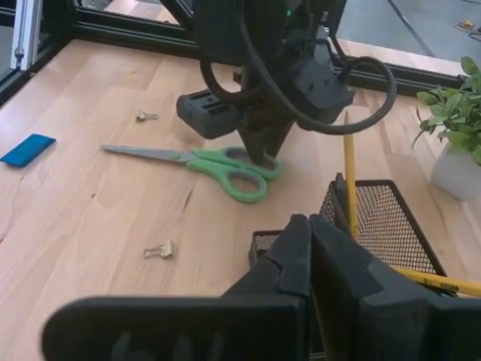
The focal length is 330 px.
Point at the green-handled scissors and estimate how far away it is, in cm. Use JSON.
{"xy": [221, 163], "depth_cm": 36.3}
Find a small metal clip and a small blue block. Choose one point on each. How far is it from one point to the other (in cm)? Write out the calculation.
Small metal clip: at (163, 251), depth ≈ 28.1 cm
Small blue block: at (36, 143), depth ≈ 33.3 cm
Difference across the image ≈ 18.0 cm
Depth difference = 33.3 − 28.1 = 5.2 cm
Total distance = √(difference across the image² + depth difference²) = √(18.0² + 5.2²) = 18.7 cm
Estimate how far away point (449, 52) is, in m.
3.04
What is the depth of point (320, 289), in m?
0.09
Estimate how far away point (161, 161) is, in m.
0.35
